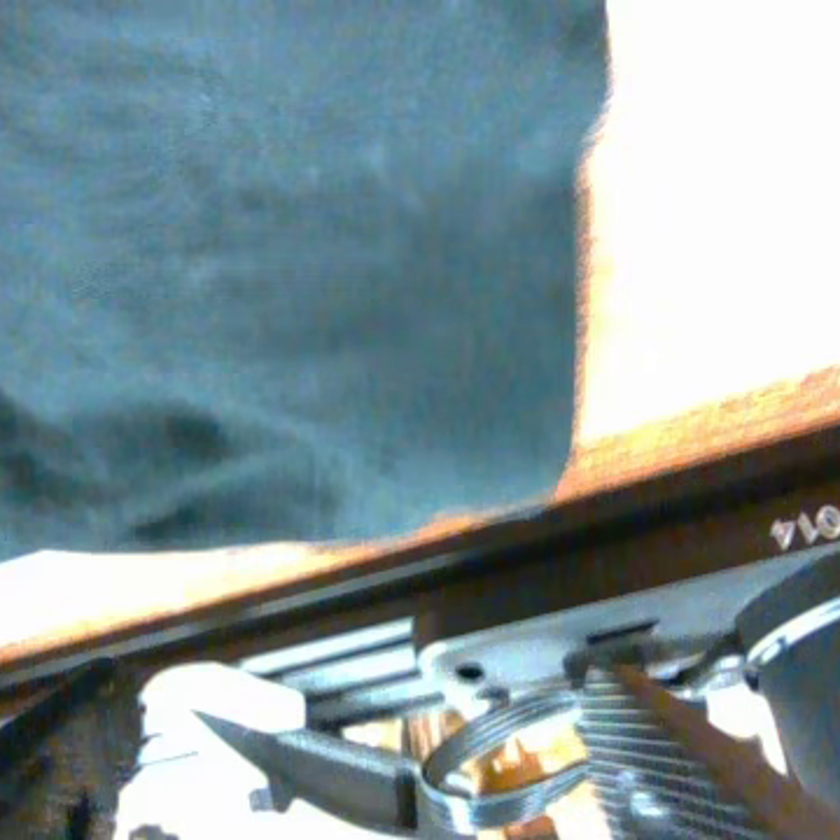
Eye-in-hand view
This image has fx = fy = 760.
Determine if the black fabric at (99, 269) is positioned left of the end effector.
Yes.
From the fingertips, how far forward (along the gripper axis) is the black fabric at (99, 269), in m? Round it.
0.04m.
